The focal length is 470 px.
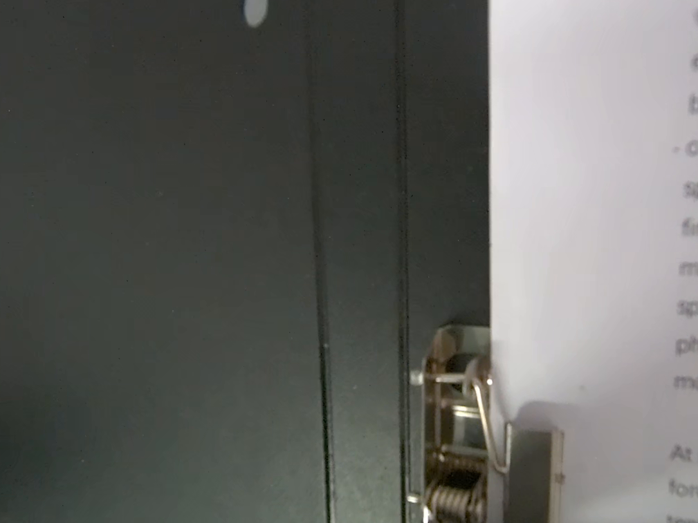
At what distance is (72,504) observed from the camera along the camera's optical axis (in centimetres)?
18.6

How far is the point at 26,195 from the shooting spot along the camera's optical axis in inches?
6.91

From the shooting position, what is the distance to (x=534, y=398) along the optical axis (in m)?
0.08

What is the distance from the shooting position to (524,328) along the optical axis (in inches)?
3.32

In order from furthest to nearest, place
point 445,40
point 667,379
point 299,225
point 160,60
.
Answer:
1. point 160,60
2. point 299,225
3. point 445,40
4. point 667,379

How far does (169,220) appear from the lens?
0.14 metres

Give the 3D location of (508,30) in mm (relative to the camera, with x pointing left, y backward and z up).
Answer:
(-30, -84, 40)

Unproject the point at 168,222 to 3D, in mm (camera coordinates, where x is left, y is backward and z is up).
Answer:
(48, -144, 9)

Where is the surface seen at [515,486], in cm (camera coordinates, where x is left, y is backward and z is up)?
(-3.2, -8.2, -4.1)

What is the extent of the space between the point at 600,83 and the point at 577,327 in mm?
41

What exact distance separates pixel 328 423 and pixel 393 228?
2.02 inches

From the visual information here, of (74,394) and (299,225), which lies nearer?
(299,225)

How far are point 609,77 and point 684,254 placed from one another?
0.03 metres

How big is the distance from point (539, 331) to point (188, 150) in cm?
10.3

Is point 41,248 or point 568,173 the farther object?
point 41,248

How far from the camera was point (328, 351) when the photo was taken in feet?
0.39

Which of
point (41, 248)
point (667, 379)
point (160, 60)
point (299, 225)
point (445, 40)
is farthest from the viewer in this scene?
point (41, 248)

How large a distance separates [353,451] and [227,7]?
4.22 inches

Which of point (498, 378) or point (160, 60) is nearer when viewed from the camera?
point (498, 378)

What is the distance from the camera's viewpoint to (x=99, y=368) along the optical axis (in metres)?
0.17

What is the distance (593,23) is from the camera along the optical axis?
78 mm

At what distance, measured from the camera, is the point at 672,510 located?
74 millimetres

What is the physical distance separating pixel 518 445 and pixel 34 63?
0.572 ft
